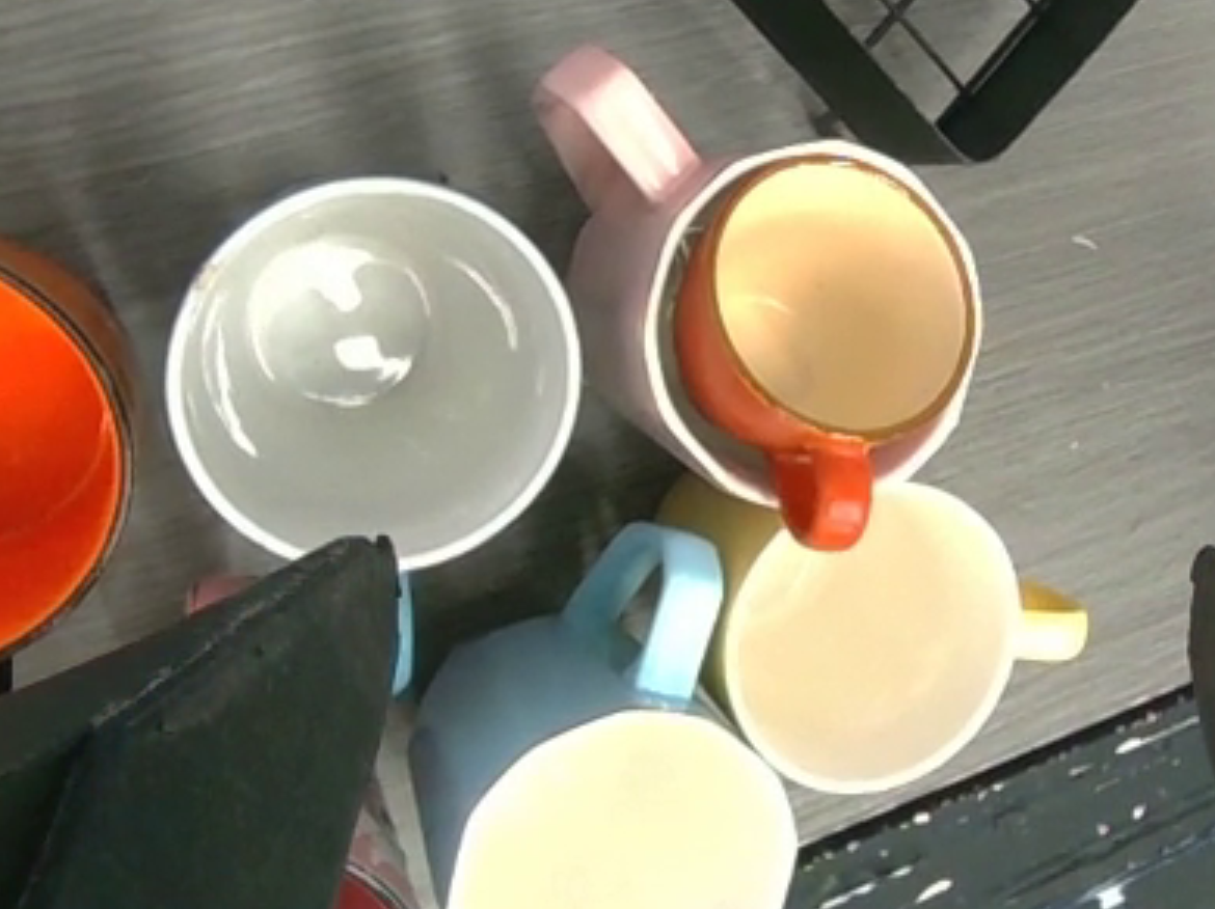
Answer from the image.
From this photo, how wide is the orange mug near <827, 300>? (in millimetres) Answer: 62 millimeters
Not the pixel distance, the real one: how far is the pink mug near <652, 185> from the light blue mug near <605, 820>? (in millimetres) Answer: 142 millimeters
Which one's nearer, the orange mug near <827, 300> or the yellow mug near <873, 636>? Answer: the orange mug
